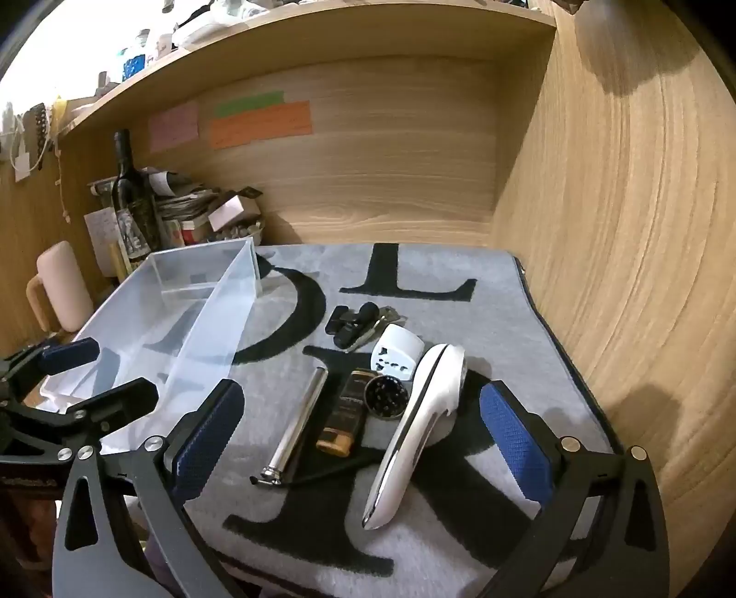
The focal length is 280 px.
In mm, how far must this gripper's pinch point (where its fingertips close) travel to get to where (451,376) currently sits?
86

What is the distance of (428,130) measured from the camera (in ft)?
1.299

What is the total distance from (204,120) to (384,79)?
0.348 m

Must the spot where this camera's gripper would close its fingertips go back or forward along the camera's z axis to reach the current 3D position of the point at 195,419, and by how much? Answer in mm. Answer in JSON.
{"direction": "back", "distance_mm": 55}

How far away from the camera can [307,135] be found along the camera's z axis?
0.423m

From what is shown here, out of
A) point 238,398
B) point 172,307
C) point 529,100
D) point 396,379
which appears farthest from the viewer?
point 172,307

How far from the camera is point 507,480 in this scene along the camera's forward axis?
142 millimetres

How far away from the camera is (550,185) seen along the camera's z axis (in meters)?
0.243

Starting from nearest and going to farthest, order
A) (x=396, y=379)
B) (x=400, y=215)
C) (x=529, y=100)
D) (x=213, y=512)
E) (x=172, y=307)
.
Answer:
(x=213, y=512), (x=396, y=379), (x=529, y=100), (x=172, y=307), (x=400, y=215)

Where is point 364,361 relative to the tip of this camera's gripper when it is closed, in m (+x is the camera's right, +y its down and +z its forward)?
(0.002, 0.015, 0.125)

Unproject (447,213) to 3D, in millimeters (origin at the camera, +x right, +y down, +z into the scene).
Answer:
(154, -162, 470)

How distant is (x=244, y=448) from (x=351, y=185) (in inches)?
17.06

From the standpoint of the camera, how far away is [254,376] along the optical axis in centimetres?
24.1

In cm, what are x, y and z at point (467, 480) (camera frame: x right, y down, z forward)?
(6.9, 11.4, 14.9)

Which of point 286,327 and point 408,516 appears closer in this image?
point 408,516

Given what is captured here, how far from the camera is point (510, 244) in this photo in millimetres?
377

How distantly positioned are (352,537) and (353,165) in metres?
0.493

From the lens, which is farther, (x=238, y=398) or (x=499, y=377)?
(x=499, y=377)

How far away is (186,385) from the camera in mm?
163

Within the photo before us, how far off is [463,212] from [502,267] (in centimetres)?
16.1

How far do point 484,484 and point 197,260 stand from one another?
39.0cm

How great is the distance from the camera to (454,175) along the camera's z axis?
0.431 metres

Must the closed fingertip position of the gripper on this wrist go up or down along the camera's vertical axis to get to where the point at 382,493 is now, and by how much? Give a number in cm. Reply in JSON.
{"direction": "down", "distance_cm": 6.4}

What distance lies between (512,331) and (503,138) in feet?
1.023

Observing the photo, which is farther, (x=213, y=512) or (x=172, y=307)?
(x=172, y=307)

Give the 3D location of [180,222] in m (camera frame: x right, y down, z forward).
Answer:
(-0.322, -0.147, 0.418)

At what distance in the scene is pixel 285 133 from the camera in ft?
1.382
